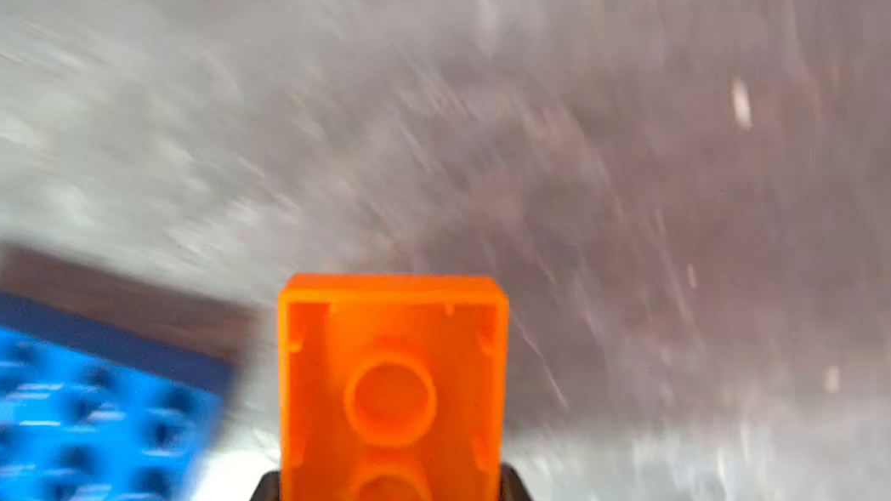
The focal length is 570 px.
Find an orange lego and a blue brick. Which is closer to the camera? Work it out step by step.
Orange lego: at (355, 360), depth ≈ 8.0 cm
Blue brick: at (55, 413), depth ≈ 11.3 cm
Comparison: 8.0 < 11.3
Closer to the camera: orange lego
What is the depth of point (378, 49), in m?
0.134
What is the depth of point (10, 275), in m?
0.133
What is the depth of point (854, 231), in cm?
13.6
